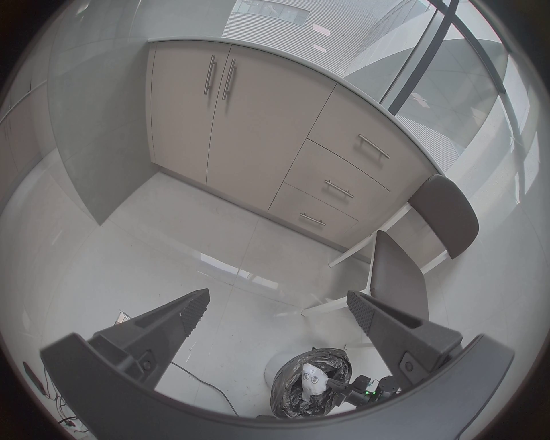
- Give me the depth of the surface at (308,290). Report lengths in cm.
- 74.3 centimetres
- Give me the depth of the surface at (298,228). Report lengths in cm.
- 94.4 centimetres
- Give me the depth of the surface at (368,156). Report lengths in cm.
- 48.2 centimetres
